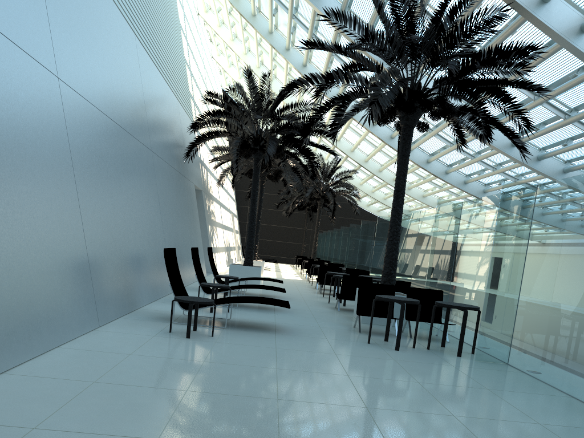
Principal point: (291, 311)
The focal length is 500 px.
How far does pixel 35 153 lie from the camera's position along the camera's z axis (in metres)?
5.53

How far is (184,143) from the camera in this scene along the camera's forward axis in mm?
16401

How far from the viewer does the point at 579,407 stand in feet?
17.7

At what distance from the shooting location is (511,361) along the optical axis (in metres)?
7.35

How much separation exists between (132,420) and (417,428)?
2.28m

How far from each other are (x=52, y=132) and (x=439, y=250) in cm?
717

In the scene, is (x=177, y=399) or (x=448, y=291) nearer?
(x=177, y=399)

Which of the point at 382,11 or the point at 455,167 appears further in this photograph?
the point at 455,167

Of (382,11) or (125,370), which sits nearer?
(125,370)

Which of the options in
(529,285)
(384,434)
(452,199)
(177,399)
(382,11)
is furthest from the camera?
(452,199)

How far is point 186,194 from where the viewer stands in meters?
15.5

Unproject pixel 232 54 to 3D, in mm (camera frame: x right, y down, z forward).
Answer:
(-3503, -15257, 29511)

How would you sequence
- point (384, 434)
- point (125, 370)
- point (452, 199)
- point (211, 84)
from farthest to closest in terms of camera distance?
point (211, 84), point (452, 199), point (125, 370), point (384, 434)

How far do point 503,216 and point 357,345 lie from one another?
9.25 ft

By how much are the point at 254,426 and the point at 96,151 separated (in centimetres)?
572

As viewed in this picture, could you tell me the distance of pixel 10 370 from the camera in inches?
177

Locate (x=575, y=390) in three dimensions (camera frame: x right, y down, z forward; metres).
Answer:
(3.30, 0.92, 5.79)

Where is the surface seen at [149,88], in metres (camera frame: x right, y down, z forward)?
(-3.41, -5.33, 11.88)

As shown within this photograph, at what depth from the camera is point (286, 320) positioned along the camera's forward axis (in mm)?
9459

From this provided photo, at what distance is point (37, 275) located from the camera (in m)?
5.24

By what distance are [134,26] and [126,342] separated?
8542mm

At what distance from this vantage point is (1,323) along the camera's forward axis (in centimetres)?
446

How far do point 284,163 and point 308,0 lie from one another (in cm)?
517
